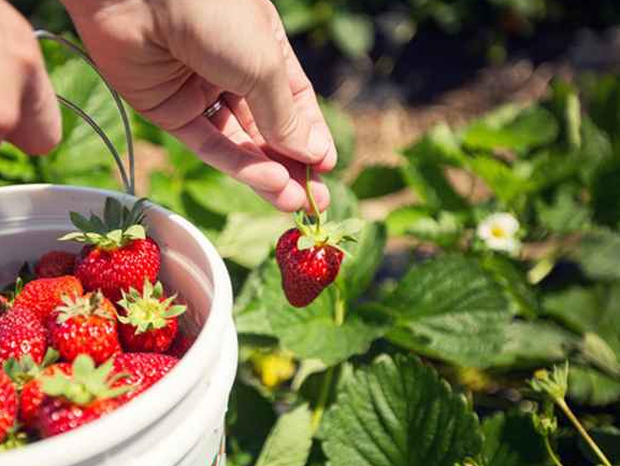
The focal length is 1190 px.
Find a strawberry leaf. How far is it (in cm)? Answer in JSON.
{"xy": [450, 311], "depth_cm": 64.2}
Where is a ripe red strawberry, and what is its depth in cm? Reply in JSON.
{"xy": [115, 250], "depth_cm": 52.0}
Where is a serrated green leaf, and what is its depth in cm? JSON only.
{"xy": [300, 321], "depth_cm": 62.4}
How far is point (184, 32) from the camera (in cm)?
50.7
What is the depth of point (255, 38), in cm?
50.6
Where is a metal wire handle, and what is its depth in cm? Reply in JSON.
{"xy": [89, 121], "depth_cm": 53.9}
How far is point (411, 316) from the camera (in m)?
0.65
